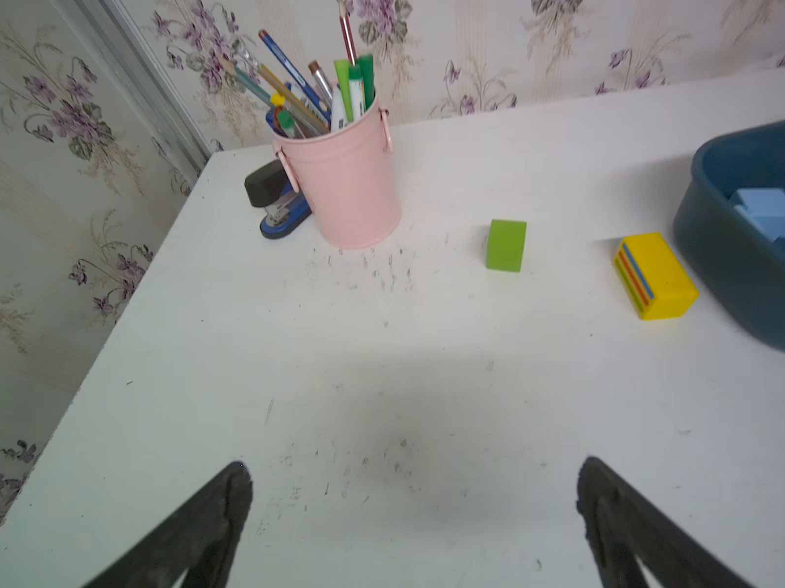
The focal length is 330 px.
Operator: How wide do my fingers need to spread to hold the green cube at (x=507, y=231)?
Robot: Around 2.9 cm.
